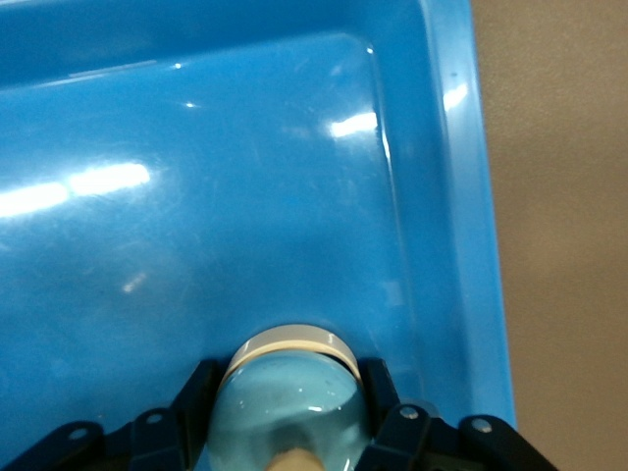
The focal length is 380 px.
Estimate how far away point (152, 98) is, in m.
0.14
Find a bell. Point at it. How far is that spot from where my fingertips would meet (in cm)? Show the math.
Where the fingertips would meet: at (291, 375), depth ~ 16.4 cm
Bell: at (289, 402), depth ~ 12.3 cm
Forward = object depth - fingertip depth = 12.3 - 16.4 = -4.1 cm
Right of the fingertips ~ 0.2 cm
Down from the fingertips ~ -0.6 cm
Straight-line distance = sqrt(forward**2 + right**2 + down**2) = sqrt((-4.1)**2 + 0.2**2 + (-0.6)**2) = 4.1 cm
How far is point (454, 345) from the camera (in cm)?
12.9
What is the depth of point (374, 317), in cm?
15.1
